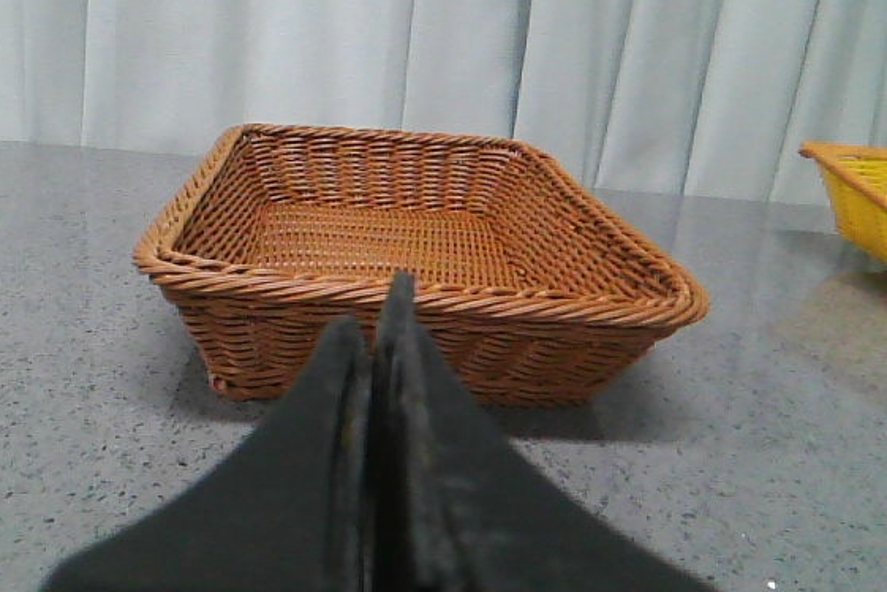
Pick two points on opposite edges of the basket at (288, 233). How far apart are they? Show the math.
Physical size: about 23.9 cm
Edges: (134, 259), (685, 271)
Size in pixels = sqrt((685 - 134)^2 + (271 - 259)^2) = 551 px
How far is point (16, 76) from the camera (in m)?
0.76
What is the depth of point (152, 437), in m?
0.30
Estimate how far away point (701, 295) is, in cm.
32.7
